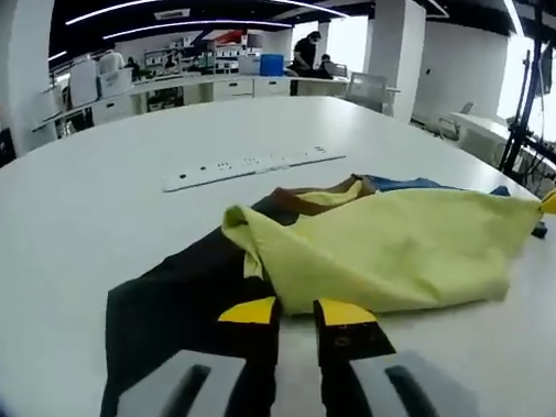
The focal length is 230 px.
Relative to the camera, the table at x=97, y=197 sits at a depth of 256 millimetres.
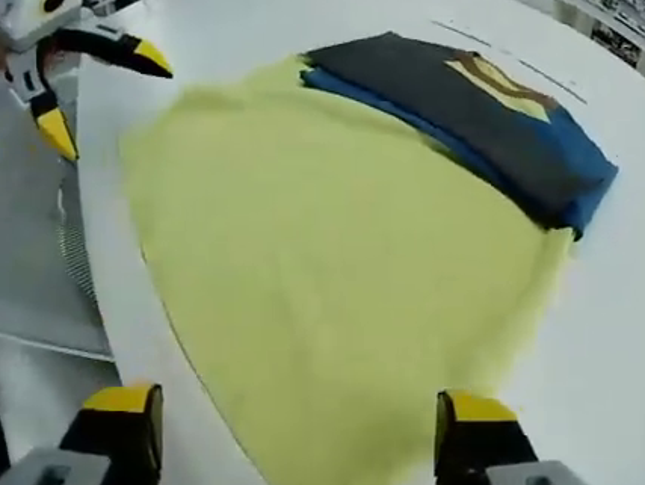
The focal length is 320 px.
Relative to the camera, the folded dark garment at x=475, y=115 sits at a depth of 251 millimetres.
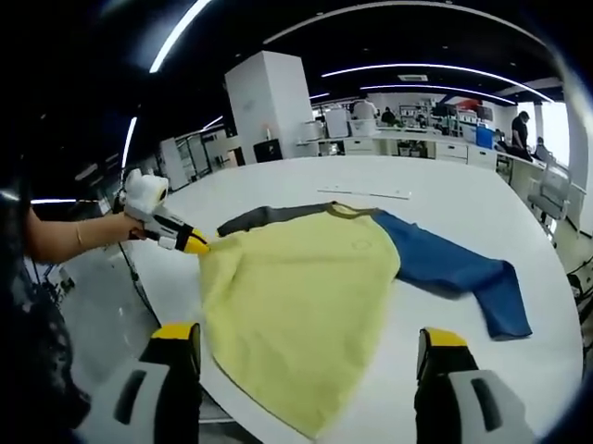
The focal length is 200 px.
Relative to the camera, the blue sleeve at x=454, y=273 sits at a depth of 221 millimetres.
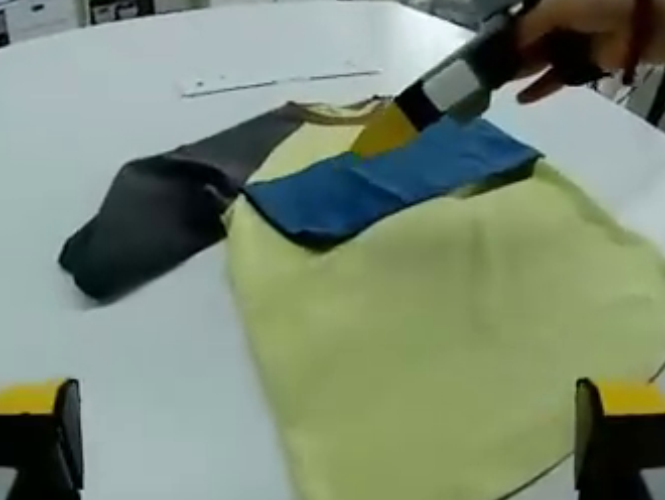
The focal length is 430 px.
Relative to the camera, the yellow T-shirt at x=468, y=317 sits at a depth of 261 millimetres.
